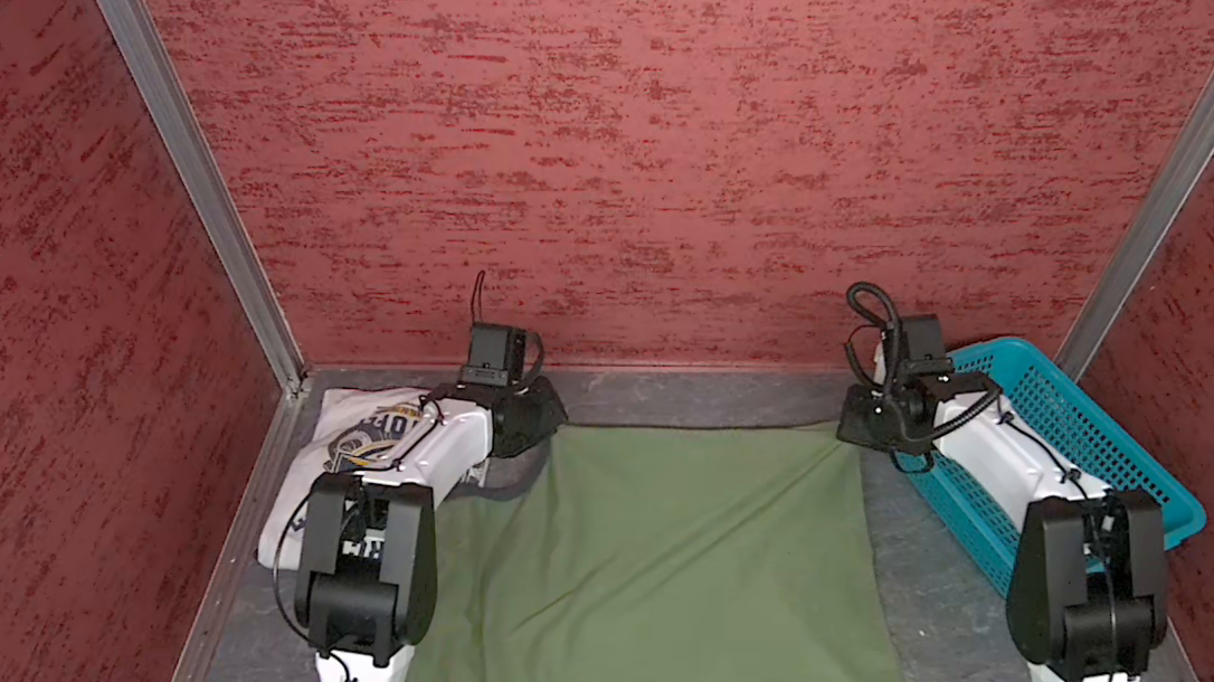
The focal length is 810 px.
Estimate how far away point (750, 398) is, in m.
1.22
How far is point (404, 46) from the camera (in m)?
0.89
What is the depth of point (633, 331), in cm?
121.9
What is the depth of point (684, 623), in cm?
96.9
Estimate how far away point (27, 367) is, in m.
0.74
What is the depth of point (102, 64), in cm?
84.4
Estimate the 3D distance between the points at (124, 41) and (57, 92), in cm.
13.2
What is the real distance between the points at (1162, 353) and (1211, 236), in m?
0.16
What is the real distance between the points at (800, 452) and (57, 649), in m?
0.83
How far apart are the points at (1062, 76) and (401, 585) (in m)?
0.90
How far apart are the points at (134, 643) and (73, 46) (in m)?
0.62
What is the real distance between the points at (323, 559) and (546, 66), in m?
0.60
